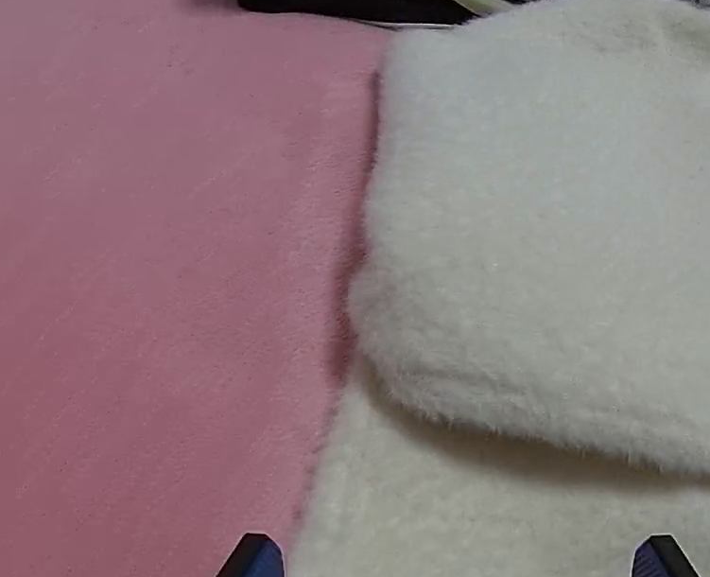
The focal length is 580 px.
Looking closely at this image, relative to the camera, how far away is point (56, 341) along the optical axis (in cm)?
18.0

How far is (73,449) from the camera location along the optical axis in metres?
0.16

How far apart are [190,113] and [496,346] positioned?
0.18 metres

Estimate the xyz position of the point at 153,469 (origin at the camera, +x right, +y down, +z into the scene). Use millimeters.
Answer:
(-59, 49, 154)

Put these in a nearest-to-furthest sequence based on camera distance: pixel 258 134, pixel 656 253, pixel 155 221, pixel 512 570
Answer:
1. pixel 512 570
2. pixel 656 253
3. pixel 155 221
4. pixel 258 134

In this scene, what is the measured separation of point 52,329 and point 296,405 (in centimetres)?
9.3

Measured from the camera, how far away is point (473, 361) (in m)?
0.16

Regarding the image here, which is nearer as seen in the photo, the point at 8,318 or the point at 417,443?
the point at 417,443

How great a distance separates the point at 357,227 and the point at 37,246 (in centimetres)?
12.7

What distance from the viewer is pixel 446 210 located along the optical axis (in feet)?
0.60

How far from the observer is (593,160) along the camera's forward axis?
0.21m

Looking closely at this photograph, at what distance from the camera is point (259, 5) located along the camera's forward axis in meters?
0.33

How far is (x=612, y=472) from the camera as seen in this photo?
0.15 metres

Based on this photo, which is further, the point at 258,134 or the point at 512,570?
the point at 258,134

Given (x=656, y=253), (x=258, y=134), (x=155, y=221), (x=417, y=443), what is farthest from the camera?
(x=258, y=134)

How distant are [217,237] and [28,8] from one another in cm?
30.5

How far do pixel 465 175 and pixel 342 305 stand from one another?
60 mm

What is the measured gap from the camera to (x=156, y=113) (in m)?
0.26

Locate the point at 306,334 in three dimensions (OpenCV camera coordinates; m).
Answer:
(-0.015, 0.014, 0.185)

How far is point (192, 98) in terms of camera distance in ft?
0.87

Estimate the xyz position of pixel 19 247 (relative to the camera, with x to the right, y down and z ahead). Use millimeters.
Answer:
(-136, -22, 207)

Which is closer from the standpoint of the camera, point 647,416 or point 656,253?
point 647,416

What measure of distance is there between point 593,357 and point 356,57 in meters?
0.21
